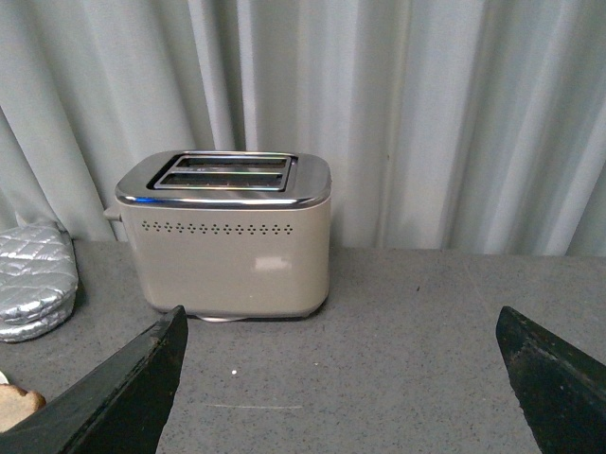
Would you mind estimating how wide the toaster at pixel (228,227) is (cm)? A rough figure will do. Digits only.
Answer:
24
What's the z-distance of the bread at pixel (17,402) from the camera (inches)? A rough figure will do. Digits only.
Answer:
15
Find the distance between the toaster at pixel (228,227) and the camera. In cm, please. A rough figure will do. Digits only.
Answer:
41
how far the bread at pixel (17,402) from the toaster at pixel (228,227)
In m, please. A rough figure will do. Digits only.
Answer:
0.27
